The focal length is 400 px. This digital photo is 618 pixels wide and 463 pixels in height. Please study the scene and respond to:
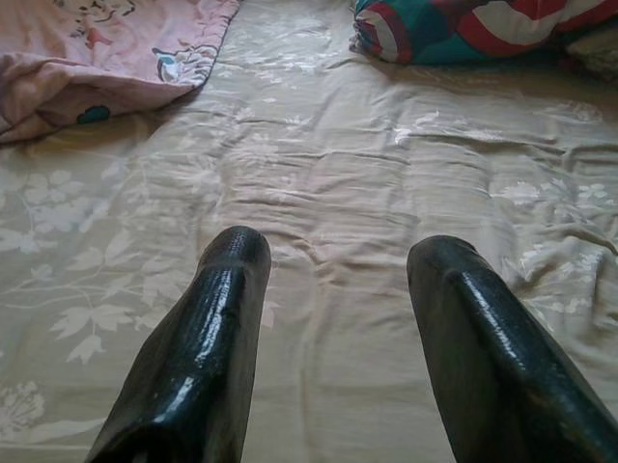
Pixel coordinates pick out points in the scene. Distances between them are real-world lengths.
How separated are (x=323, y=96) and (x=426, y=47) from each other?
0.27 meters

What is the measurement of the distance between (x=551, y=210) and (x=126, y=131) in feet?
2.25

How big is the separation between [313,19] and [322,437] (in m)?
1.01

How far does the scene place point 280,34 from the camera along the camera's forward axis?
37.41 inches

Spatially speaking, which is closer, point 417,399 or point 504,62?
point 417,399

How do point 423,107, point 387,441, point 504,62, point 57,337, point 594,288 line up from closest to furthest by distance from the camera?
1. point 387,441
2. point 57,337
3. point 594,288
4. point 423,107
5. point 504,62

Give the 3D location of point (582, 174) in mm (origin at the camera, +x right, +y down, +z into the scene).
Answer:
(471, -101, 657)

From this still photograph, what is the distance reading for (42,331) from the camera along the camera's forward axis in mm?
396

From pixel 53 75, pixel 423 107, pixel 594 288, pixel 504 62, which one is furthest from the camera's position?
pixel 504 62

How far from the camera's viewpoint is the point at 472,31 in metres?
0.80

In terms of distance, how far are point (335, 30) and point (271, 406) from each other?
0.94 m

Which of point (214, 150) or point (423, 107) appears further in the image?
point (423, 107)

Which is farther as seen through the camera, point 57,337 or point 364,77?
point 364,77

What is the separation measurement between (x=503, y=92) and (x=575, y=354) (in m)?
0.61

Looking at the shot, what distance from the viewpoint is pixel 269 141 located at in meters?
0.66

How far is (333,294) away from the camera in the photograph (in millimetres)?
452

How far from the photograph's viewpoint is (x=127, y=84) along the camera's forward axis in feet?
2.04

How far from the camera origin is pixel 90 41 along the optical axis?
0.80 m

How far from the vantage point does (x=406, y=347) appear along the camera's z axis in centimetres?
41.2

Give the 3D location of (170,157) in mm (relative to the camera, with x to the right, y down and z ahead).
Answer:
(-213, -116, 604)

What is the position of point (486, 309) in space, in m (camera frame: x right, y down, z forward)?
(0.031, 0.013, 0.068)

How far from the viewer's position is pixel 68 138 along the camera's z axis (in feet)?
2.00

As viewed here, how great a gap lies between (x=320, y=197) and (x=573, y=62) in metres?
0.72
